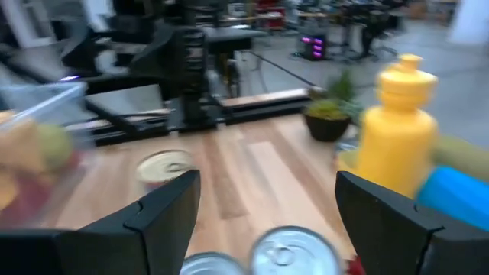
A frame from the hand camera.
Q1. Left or right: where is the silver food can @ column 293, row 252 relative to the jaws?
A1. right

Q2. Moving forward 170 millimeters along where it's aimed, does the hand stay short of the silver food can @ column 293, row 252? Return a boolean.
A2. false

